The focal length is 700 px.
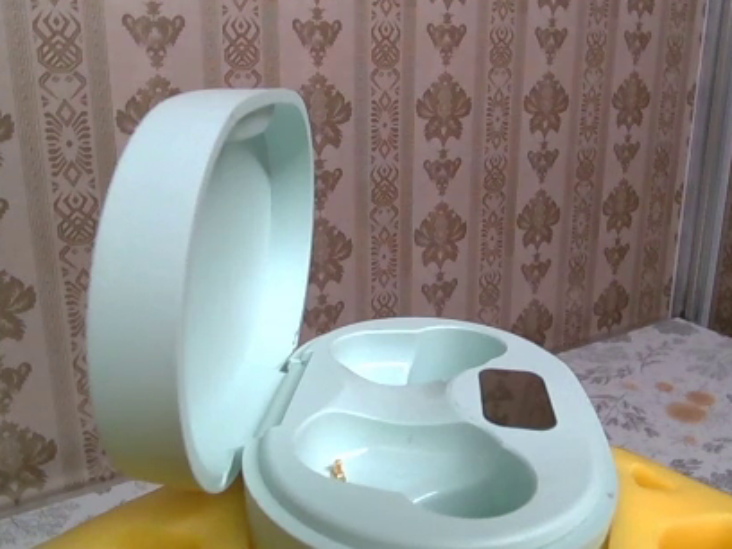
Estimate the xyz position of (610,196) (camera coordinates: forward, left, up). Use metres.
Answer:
(0.866, -0.311, 0.099)

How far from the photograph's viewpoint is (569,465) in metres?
0.070

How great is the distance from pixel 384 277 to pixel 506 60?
0.266 meters

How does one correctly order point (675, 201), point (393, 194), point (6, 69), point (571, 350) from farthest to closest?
point (675, 201)
point (571, 350)
point (393, 194)
point (6, 69)

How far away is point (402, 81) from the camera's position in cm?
67.7

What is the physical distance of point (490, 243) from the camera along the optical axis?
31.06 inches

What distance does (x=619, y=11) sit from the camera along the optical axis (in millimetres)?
787

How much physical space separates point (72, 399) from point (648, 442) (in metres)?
0.519

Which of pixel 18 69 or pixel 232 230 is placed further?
pixel 18 69

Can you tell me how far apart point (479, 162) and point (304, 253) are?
2.186ft

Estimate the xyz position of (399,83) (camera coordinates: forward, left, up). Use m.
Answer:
(0.676, -0.033, 0.188)

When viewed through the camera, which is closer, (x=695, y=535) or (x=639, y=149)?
(x=695, y=535)

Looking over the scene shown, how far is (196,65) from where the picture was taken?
58.2 cm

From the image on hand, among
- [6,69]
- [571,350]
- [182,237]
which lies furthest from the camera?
[571,350]

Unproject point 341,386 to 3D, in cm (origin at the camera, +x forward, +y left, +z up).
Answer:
(8.7, 0.3, -1.4)

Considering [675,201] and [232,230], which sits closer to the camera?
[232,230]

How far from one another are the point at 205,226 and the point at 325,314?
2.058 feet

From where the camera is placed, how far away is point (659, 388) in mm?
752

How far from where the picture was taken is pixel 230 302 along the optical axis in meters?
0.094

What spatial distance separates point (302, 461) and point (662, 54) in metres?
0.906

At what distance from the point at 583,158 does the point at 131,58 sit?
524 mm

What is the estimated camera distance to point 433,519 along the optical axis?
0.062m

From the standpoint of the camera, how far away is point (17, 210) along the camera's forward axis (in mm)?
550
